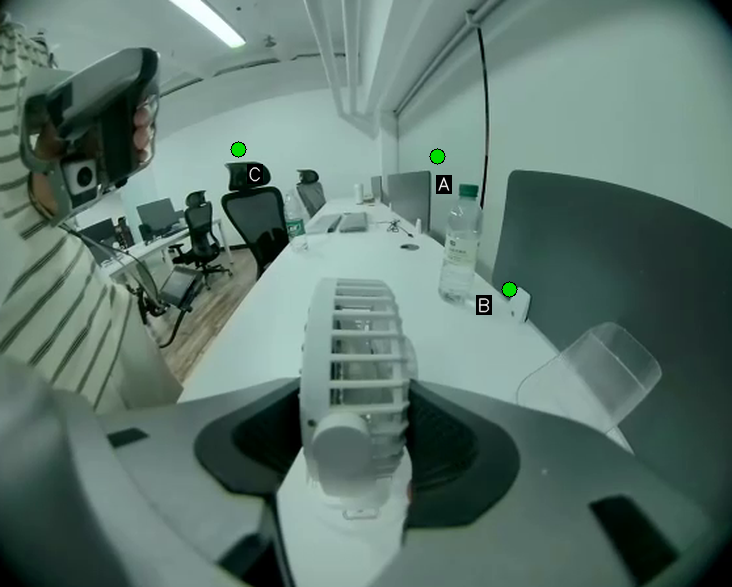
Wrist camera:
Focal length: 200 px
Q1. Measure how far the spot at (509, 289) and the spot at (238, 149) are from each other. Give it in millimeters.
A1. approximately 3817 millimeters

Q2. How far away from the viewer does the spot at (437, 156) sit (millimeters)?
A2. approximately 1137 millimeters

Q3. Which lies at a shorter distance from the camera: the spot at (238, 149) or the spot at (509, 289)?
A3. the spot at (509, 289)

